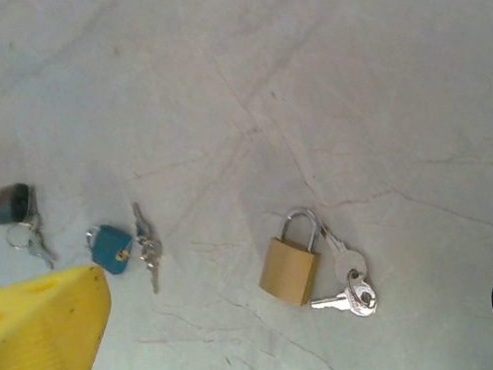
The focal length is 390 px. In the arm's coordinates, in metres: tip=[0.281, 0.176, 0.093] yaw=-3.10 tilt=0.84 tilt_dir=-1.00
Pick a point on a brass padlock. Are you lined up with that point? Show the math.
Brass padlock: at (287, 270)
Where the gripper would land if it went straight down: (400, 261)
Gap right in the picture ≈ -0.050 m
Gap up in the picture ≈ -0.004 m
Picture right, in the arm's axes = (cos(yaw), sin(yaw)) = (cos(-3.10), sin(-3.10)) = (-0.999, -0.042)
Picture up, in the arm's axes = (-sin(yaw), cos(yaw)) = (0.042, -0.999)
Move = gap right × picture right + gap up × picture up = -0.050 × (-0.999, -0.042) + (-0.004) × (0.042, -0.999) = (0.050, 0.006) m
Goal = tip + move = (0.281, 0.176) + (0.050, 0.006) = (0.331, 0.182) m
Length of the move = √(0.050² + 0.006²) = 0.050 m
Lined up (within 0.02 m)? 0.050 ≥ 0.02, so no
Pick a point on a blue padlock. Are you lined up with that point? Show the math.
Blue padlock: at (110, 245)
Where the gripper would land if it went straight down: (400, 261)
Gap right in the picture ≈ -0.180 m
Gap up in the picture ≈ 0.005 m
Picture right, in the arm's axes = (cos(yaw), sin(yaw)) = (cos(-3.10), sin(-3.10)) = (-0.999, -0.042)
Picture up, in the arm's axes = (-sin(yaw), cos(yaw)) = (0.042, -0.999)
Move = gap right × picture right + gap up × picture up = -0.180 × (-0.999, -0.042) + 0.005 × (0.042, -0.999) = (0.180, 0.003) m
Goal = tip + move = (0.281, 0.176) + (0.180, 0.003) = (0.461, 0.179) m
Length of the move = √(0.180² + 0.003²) = 0.180 m
Lined up (within 0.02 m)? 0.180 ≥ 0.02, so no
